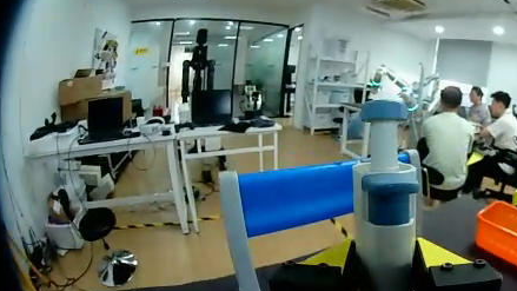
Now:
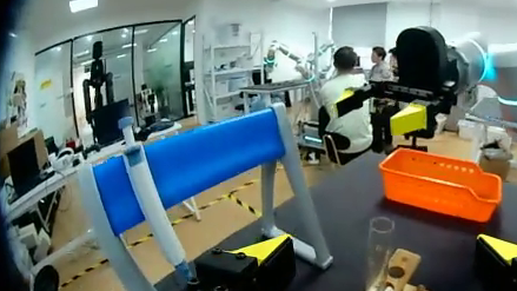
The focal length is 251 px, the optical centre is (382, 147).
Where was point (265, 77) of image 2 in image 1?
[367, 96]
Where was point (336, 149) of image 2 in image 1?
[429, 182]
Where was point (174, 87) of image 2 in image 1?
[274, 87]
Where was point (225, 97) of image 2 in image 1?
[325, 107]
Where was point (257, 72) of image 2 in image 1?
[359, 90]
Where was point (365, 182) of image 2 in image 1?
[461, 226]
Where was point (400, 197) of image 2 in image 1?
[489, 246]
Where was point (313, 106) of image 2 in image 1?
[412, 135]
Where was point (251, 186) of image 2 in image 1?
hidden
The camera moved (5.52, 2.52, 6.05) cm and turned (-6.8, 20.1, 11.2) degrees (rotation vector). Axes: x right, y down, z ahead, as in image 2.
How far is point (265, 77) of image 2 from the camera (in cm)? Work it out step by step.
In image 1: (367, 96)
Lens distortion: too large to triangulate
Depth ≈ 462.1 cm
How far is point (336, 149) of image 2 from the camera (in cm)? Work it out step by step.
In image 1: (429, 182)
Lens distortion: small
With the camera's turn undone = (429, 182) rotated by (6.8, -20.1, -11.2) degrees = (343, 151)
Shift in x = 343 − 336 = 7 px, too small to triangulate
Depth ≈ 177.4 cm
